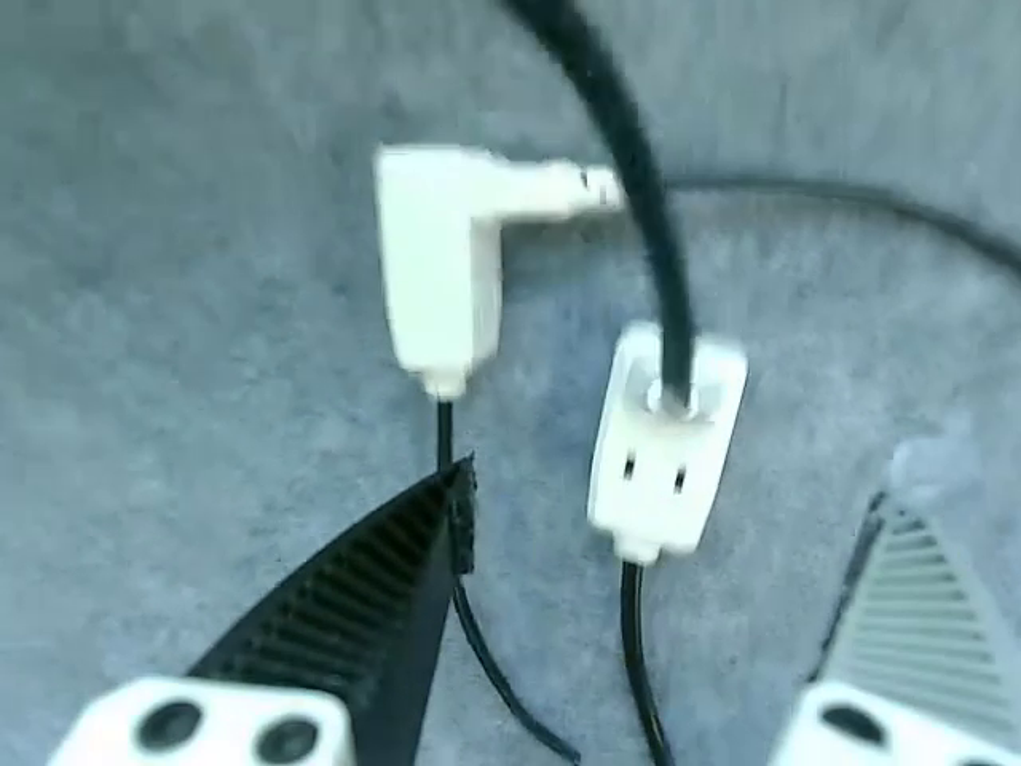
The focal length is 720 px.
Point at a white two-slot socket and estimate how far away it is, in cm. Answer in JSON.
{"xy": [662, 439], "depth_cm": 16.8}
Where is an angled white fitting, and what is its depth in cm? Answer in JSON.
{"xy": [439, 264], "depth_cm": 16.1}
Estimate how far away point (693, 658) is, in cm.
20.6
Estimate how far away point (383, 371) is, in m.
0.200
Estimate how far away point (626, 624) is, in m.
0.205
